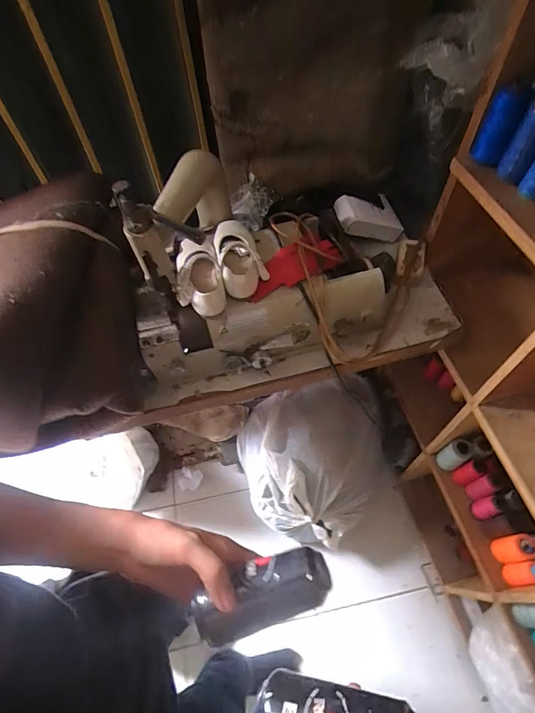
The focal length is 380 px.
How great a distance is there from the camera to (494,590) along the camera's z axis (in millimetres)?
844

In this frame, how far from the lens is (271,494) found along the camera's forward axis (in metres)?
1.115

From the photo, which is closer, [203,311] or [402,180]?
[203,311]

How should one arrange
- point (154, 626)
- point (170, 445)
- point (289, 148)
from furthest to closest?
1. point (170, 445)
2. point (289, 148)
3. point (154, 626)

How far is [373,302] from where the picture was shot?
27.64 inches

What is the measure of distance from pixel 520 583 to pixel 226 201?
99.2 centimetres

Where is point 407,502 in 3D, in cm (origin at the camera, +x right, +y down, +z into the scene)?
(46.3, 48.3, 124.2)

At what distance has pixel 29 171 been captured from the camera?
0.803 meters

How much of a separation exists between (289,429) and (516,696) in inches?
30.37

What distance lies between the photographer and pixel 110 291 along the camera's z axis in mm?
630

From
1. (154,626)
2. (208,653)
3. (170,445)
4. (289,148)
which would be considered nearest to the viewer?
(154,626)

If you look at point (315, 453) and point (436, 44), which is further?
point (315, 453)

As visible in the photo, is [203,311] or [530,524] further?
[530,524]

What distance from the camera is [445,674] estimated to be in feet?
3.356

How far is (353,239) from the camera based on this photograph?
34.60 inches

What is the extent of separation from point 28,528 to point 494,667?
106.8 cm

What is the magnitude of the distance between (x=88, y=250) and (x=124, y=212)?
0.561 ft

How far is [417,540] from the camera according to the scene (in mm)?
1203

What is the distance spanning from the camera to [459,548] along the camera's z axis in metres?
1.118

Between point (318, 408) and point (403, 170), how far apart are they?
67.5 cm

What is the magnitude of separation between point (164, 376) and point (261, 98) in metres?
0.569

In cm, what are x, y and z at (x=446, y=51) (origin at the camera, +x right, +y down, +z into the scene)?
(27.4, -46.5, 57.3)

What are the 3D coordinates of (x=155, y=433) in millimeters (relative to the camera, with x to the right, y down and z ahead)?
(-407, 281, 1371)
